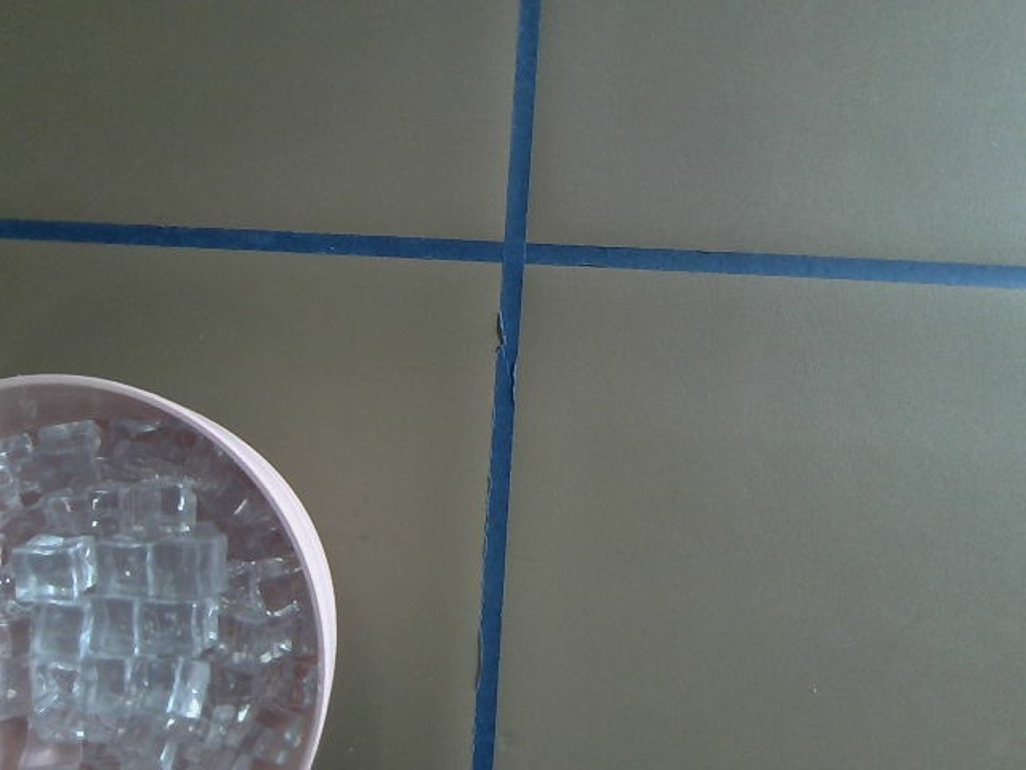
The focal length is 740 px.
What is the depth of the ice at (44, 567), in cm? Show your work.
Physical size ≈ 3.2 cm
Opposite edges: (13, 567), (93, 567)
Apparent size = 93 - 13 = 80 px
Depth = focal length · physical size / apparent size = 740 · 3.2 / 80 = 29.6 cm
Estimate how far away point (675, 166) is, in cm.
35.1
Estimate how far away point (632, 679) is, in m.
0.350
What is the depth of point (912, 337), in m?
0.346
